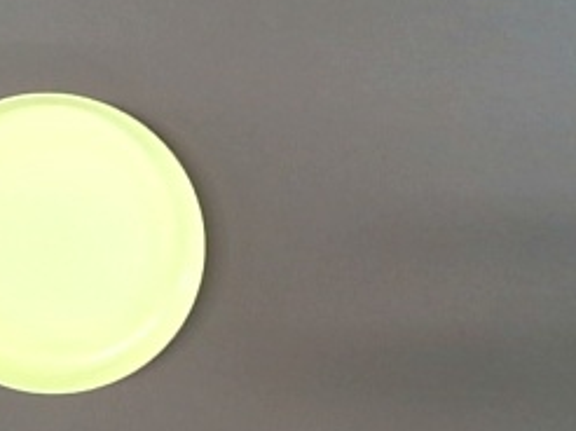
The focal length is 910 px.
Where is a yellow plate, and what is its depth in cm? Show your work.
Position in the image: (50, 219)
Edges: (50, 94), (50, 392)
Apparent span = 392 - 94 = 298 px
Physical span ≈ 18.5 cm
Distance from the camera = focal length × physical span / apparent span = 910 × 18.5 / 298 = 56.5 cm
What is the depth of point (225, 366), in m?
0.578
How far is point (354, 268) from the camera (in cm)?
56.6
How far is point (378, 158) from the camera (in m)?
0.552
